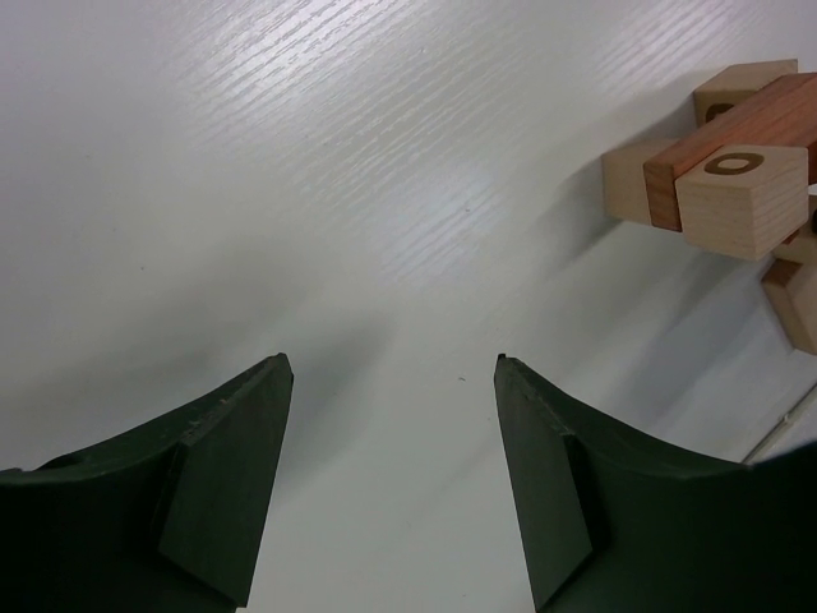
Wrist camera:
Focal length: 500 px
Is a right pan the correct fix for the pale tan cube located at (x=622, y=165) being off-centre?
yes
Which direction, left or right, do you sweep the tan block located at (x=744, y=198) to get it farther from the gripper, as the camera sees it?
right
